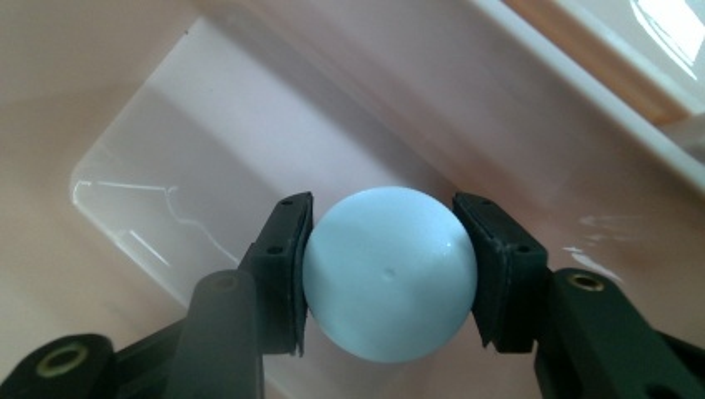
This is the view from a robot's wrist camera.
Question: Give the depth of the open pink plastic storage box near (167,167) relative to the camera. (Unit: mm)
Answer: Approx. 191 millimeters

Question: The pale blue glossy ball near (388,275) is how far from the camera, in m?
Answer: Approx. 0.080 meters

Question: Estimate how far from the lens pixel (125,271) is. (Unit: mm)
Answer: Approx. 191 millimeters

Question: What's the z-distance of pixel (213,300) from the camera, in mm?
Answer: Approx. 64 millimeters

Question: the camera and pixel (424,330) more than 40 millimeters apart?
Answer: Yes

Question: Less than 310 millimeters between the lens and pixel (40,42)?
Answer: Yes

